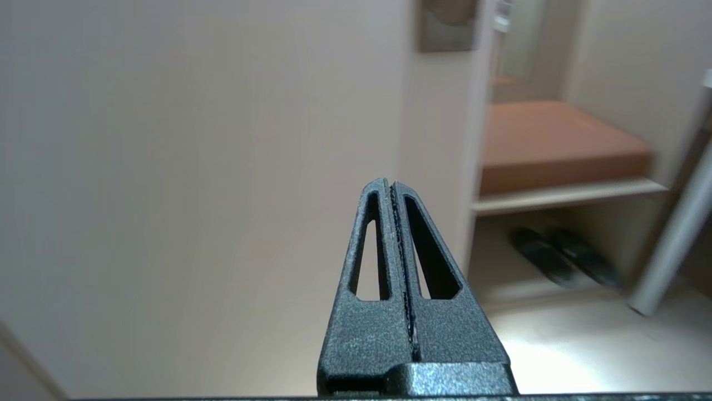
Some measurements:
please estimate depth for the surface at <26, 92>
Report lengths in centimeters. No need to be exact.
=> 45 cm
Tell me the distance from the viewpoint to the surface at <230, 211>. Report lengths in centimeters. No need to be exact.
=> 57 cm
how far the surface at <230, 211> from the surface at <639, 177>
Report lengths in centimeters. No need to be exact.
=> 106 cm
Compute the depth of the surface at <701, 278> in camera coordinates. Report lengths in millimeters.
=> 1213 mm
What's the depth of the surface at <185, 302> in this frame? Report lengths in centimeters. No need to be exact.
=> 67 cm
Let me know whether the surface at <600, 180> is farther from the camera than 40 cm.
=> Yes
